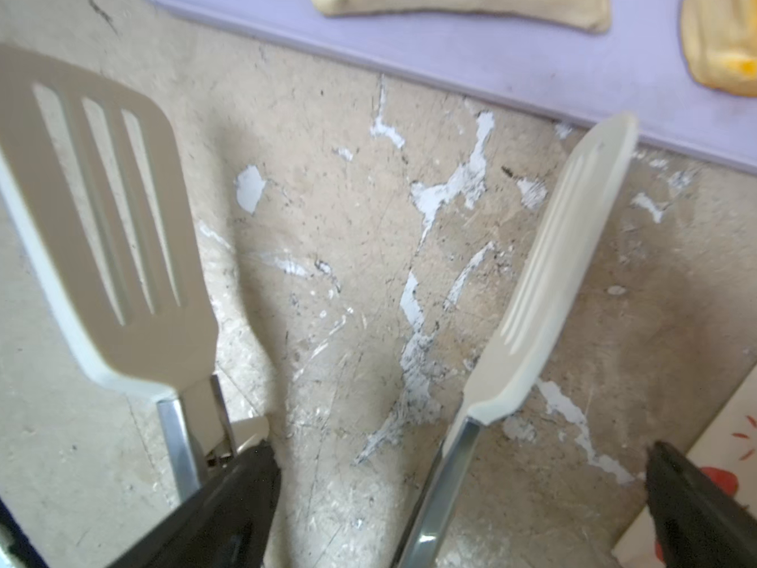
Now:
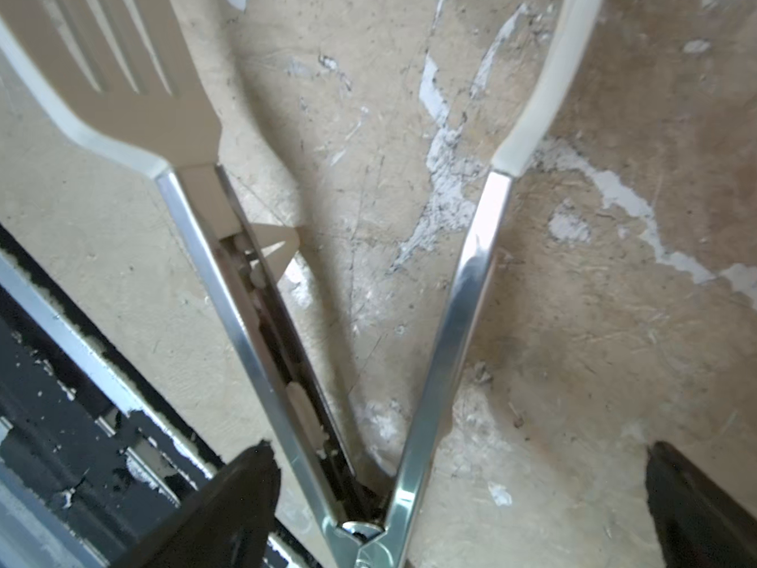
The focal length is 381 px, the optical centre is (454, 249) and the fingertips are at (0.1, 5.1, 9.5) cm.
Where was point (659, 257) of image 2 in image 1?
[590, 459]
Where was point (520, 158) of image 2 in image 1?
[494, 418]
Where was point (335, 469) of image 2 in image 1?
out of view
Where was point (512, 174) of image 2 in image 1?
[483, 423]
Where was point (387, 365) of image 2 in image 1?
[339, 562]
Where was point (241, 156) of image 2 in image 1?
[225, 341]
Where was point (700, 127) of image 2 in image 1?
[620, 352]
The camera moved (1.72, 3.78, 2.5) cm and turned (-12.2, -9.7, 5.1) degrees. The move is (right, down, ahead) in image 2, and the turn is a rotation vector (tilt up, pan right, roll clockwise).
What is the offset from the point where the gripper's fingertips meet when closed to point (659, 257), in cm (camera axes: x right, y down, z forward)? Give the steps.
Match in image 1: (590, 459)
Lens distortion: small, but non-square pixels can throw off triangulation
Estimated depth: about 13.3 cm
Right of the camera = (x - centre x) * depth / focal length = (659 - 454) * 13.3 / 381 = 7.2 cm
Down from the camera = (y - centre y) * depth / focal length = (257 - 249) * 13.3 / 381 = 0.3 cm
Offset = (right, down, depth) - fingertips = (7.2, 0.3, 13.3) - (0.1, 5.1, 9.5) = (7.1, -4.8, 3.8) cm
Between the fingers? no
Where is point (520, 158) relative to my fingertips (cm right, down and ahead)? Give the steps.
Match in image 1: (494, 418)
Lens distortion: small, but non-square pixels can throw off triangulation
Estimated depth: about 8.5 cm
Right of the camera = (x - centre x) * depth / focal length = (520 - 454) * 8.5 / 381 = 1.5 cm
Down from the camera = (y - centre y) * depth / focal length = (158 - 249) * 8.5 / 381 = -2.0 cm
Offset = (right, down, depth) - fingertips = (1.5, -2.0, 8.5) - (0.1, 5.1, 9.5) = (1.4, -7.1, -1.0) cm
Between the fingers? no
